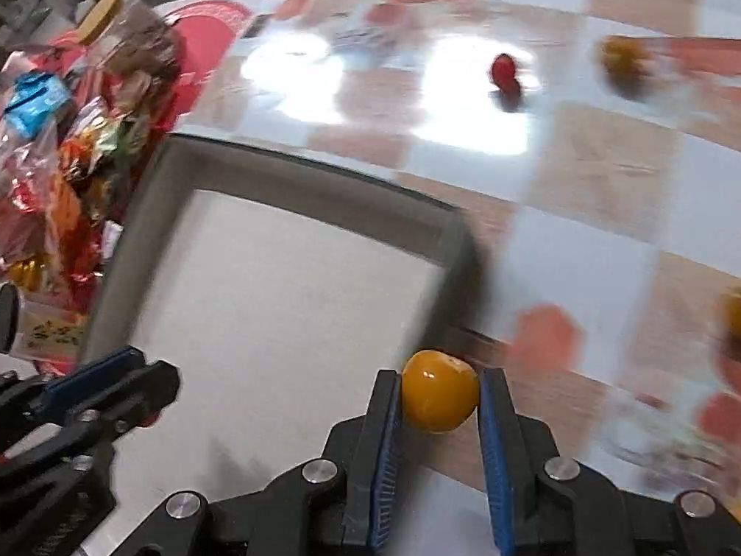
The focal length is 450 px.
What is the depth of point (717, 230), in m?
0.18
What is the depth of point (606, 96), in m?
0.21
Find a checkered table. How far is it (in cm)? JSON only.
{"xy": [631, 149], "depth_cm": 20.0}
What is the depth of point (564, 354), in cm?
18.7
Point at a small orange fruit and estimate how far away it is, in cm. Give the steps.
Pixel: (438, 389)
Opposite edges: (440, 351), (440, 433)
Span in the image = 433 - 351 = 82 px
Physical span ≈ 2.2 cm
Distance = focal length * physical span / span in the image = 450 * 2.2 / 82 = 12.1 cm
